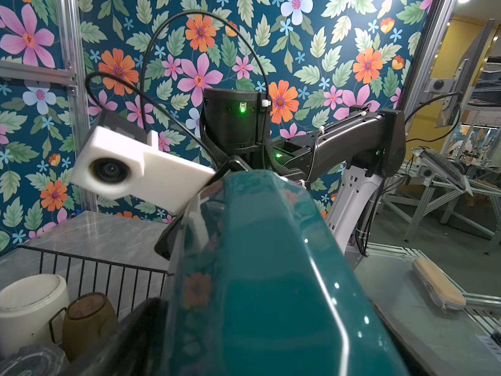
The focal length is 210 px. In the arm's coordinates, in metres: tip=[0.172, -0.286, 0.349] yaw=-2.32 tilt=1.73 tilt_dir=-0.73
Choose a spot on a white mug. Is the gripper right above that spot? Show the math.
White mug: at (19, 311)
Going straight down, the gripper lands: below the picture
Offset right in the picture: about -0.315 m
Offset up in the picture: about 0.165 m
Picture right, in the arm's axes = (cos(yaw), sin(yaw)) = (cos(-2.32), sin(-2.32)) = (-0.681, -0.732)
Picture up, in the arm's axes = (-sin(yaw), cos(yaw)) = (0.732, -0.681)
Move = offset right * picture right + offset up * picture up = -0.315 * (-0.681, -0.732) + 0.165 * (0.732, -0.681) = (0.335, 0.118) m
Target = tip + move = (0.172, -0.286) + (0.335, 0.118) = (0.507, -0.168) m
Length of the move = sqrt(0.335^2 + 0.118^2) = 0.355 m
Lined up (within 0.02 m)? 0.355 >= 0.02, so no
